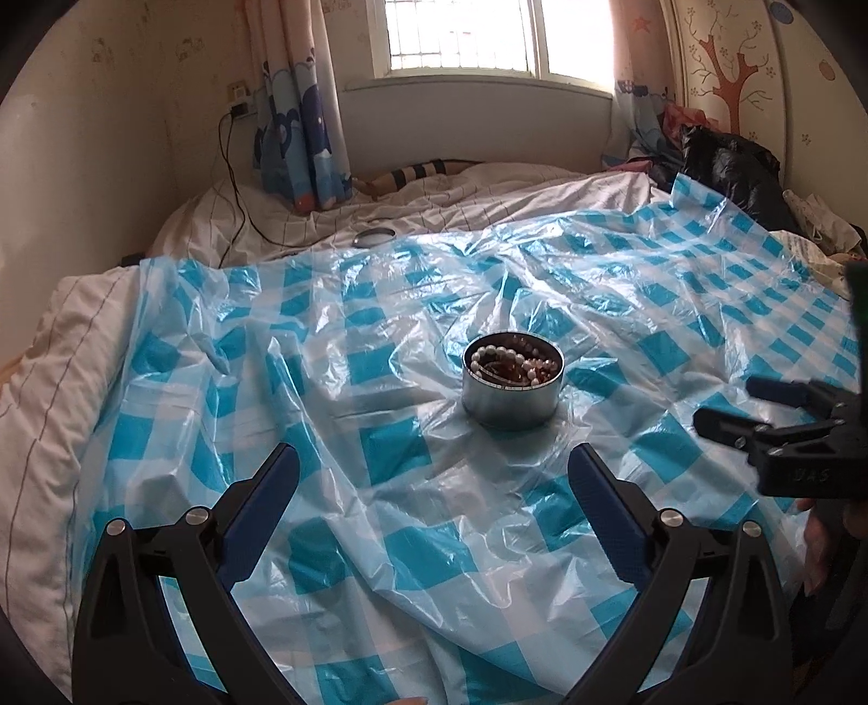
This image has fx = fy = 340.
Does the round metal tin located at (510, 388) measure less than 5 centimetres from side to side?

No

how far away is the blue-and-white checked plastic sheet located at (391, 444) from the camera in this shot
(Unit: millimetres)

Estimated at 287 millimetres.

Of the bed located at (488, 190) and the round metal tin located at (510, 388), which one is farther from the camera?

My answer is the bed.

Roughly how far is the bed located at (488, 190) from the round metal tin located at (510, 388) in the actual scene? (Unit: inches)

About 32.9 inches apart.

